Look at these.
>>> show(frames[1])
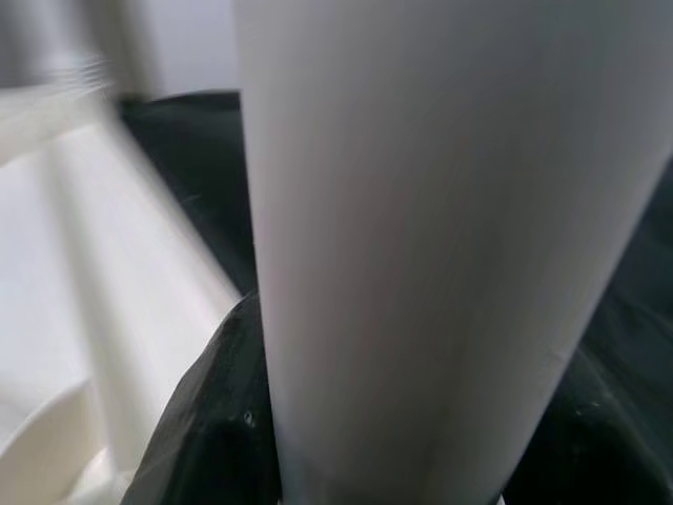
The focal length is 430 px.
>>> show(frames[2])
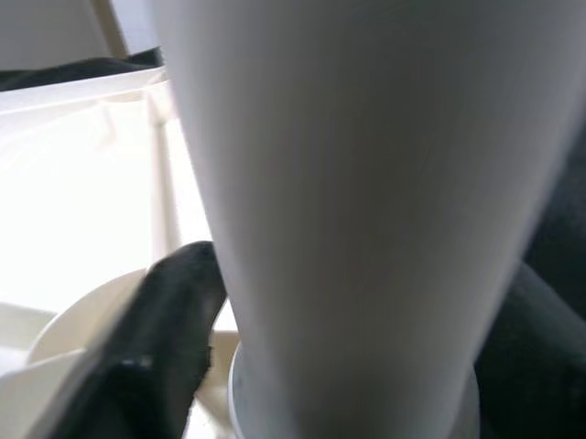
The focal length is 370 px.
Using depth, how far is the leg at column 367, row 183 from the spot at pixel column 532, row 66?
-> 2.3 centimeters
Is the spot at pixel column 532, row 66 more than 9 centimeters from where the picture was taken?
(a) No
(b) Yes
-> a
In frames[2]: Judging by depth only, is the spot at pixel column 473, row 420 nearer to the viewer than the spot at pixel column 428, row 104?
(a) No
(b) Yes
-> a
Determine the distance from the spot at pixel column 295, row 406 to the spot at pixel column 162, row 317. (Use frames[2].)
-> 2.8 centimeters
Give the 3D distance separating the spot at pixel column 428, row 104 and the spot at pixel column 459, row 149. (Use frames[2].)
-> 0.7 centimeters
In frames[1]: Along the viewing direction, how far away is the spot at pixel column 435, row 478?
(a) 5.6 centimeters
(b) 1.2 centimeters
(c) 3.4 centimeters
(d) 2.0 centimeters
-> a
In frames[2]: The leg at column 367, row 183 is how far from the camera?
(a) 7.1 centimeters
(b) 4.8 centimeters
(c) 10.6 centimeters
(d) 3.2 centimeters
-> b
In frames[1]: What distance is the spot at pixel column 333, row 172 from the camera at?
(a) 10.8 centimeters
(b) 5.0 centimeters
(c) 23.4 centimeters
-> b
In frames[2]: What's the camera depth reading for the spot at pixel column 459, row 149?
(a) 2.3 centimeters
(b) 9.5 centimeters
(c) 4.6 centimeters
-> c
